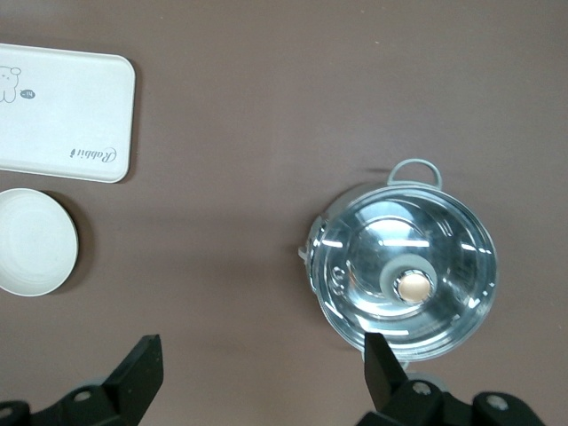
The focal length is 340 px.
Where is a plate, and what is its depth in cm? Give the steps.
Pixel: (31, 242)
Edge pixels: (39, 192), (39, 295)
Apparent span = 295 - 192 = 103 px
Actual span ~ 19.1 cm
Depth = focal length * actual span / apparent span = 340 * 19.1 / 103 = 63.0 cm
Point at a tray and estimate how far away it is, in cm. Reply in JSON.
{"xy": [62, 116], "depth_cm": 61.3}
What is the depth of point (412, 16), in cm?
55.0
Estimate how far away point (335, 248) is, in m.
0.502
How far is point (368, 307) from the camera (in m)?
0.529
